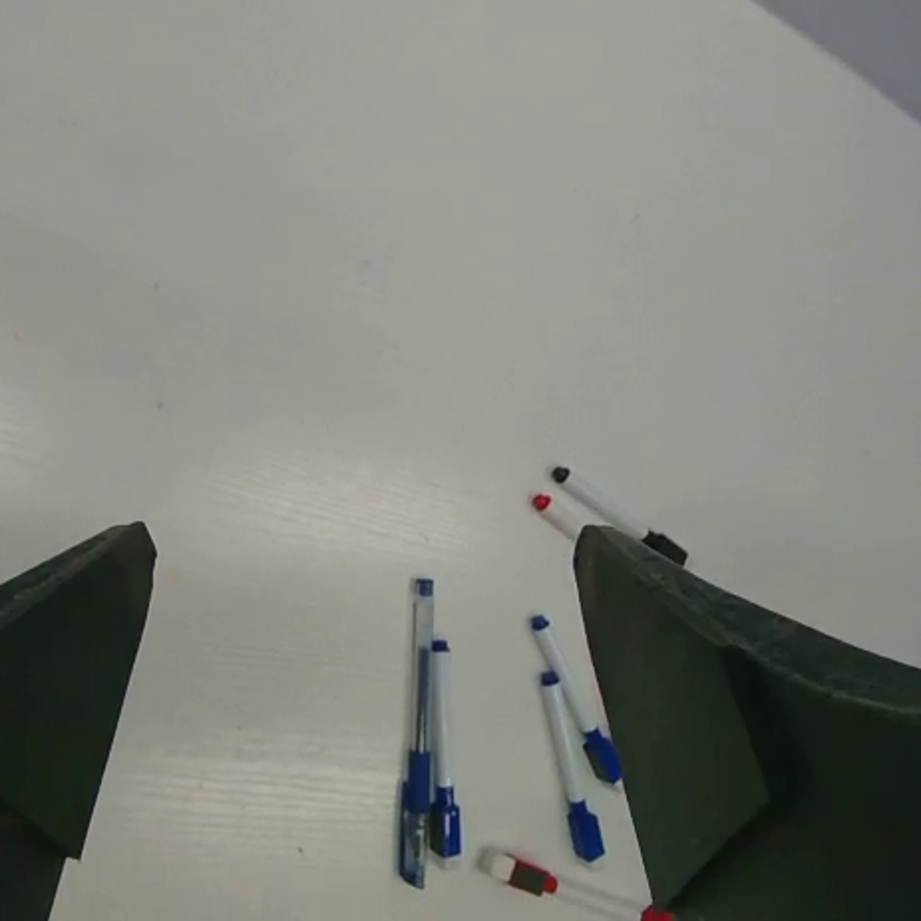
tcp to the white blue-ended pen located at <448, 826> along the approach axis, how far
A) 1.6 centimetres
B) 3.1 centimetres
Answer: A)
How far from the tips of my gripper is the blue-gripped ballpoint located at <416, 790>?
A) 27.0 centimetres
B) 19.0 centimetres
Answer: A)
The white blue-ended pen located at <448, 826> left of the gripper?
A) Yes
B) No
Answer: B)
